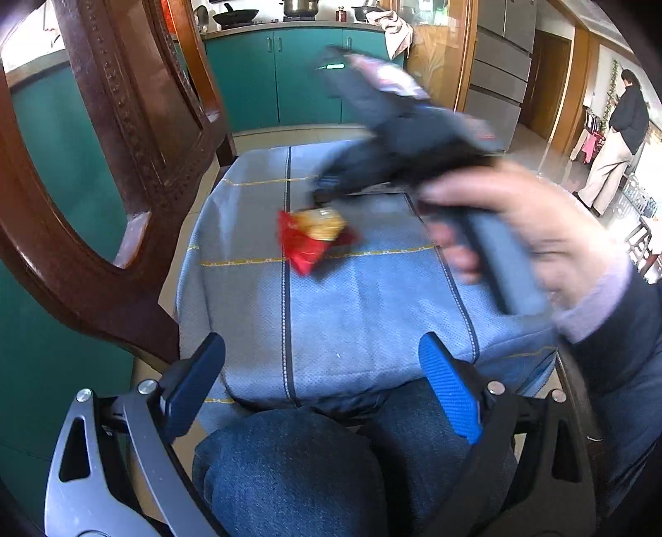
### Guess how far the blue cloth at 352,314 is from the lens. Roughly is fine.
22 cm.

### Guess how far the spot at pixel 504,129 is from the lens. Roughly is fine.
145 cm.

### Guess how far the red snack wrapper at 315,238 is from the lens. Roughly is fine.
23 cm.

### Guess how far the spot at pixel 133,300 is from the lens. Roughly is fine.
13 cm.

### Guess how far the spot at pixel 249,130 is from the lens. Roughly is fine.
150 cm.

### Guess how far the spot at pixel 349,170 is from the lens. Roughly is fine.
14 cm.

